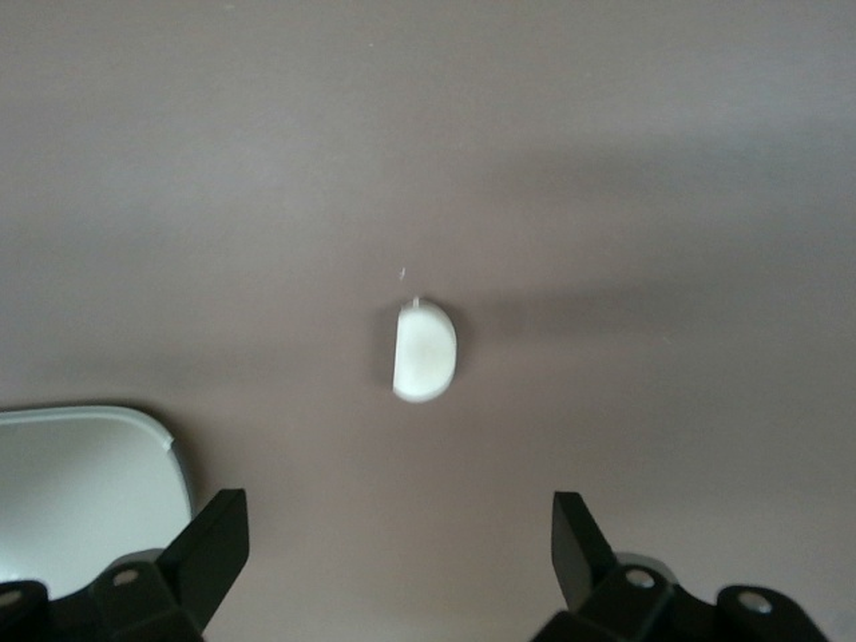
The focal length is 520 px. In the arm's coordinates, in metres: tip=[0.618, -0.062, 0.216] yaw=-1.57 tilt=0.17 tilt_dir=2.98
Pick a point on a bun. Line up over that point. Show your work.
Bun: at (424, 352)
Going straight down, the gripper lands at: (424, 349)
Gap right in the picture ≈ 0.001 m
Gap up in the picture ≈ -0.002 m
Picture right, in the arm's axes = (cos(yaw), sin(yaw)) = (cos(-1.57), sin(-1.57)) = (0.001, -1.000)
Picture up, in the arm's axes = (-sin(yaw), cos(yaw)) = (1.000, 0.001)
Move = gap right × picture right + gap up × picture up = 0.001 × (0.001, -1.000) + (-0.002) × (1.000, 0.001) = (-0.002, -0.001) m
Target = tip + move = (0.618, -0.062) + (-0.002, -0.001) = (0.616, -0.063) m
Distance to move = √((-0.002)² + (-0.001)²) = 0.002 m
Lined up before the move (within 0.02 m)? 0.002 < 0.02, so yes
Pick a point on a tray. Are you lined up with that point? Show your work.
Tray: at (80, 488)
Going straight down, the gripper lands at: (424, 349)
Gap right in the picture ≈ -0.243 m
Gap up in the picture ≈ -0.096 m
Picture right, in the arm's axes = (cos(yaw), sin(yaw)) = (cos(-1.57), sin(-1.57)) = (0.001, -1.000)
Picture up, in the arm's axes = (-sin(yaw), cos(yaw)) = (1.000, 0.001)
Move = gap right × picture right + gap up × picture up = -0.243 × (0.001, -1.000) + (-0.096) × (1.000, 0.001) = (-0.096, 0.243) m
Target = tip + move = (0.618, -0.062) + (-0.096, 0.243) = (0.522, 0.181) m
Distance to move = √((-0.096)² + 0.243²) = 0.261 m
Lined up (within 0.02 m)? 0.261 ≥ 0.02, so no
